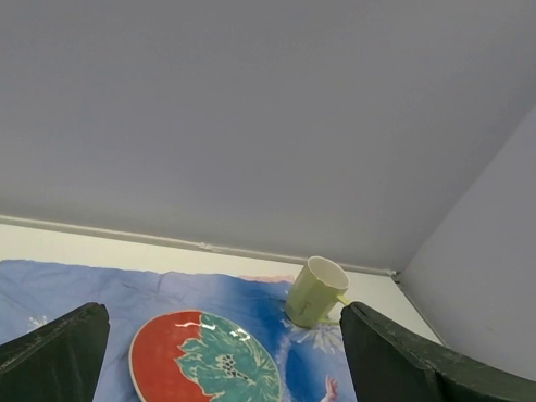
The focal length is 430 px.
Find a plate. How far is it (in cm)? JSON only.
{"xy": [206, 377], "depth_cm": 57.8}
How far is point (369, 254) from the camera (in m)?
1.026
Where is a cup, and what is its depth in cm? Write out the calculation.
Location: (321, 285)
Endpoints: (303, 327), (337, 264)
Apparent span = √((337 - 303)² + (327 - 264)²) = 72 px
Physical span ≈ 12.5 cm
Distance from the camera = focal length · physical span / apparent span = 430 · 12.5 / 72 = 74.7 cm
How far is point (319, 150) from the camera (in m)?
0.789
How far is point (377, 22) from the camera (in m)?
0.659
